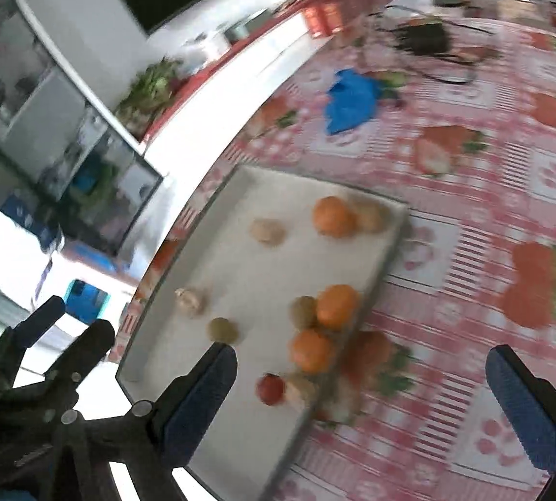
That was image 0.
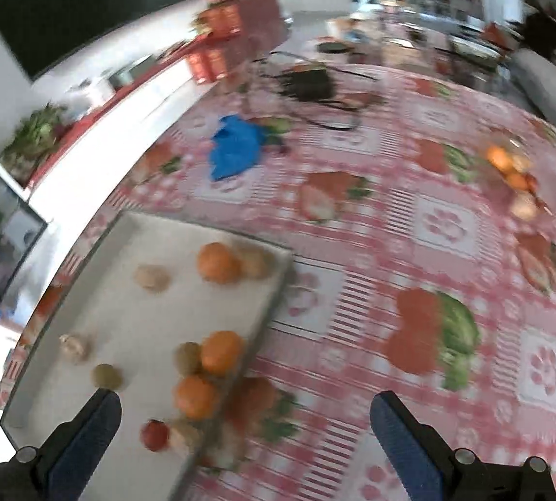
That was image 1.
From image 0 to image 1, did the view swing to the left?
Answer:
No
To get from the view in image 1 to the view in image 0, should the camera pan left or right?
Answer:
Left
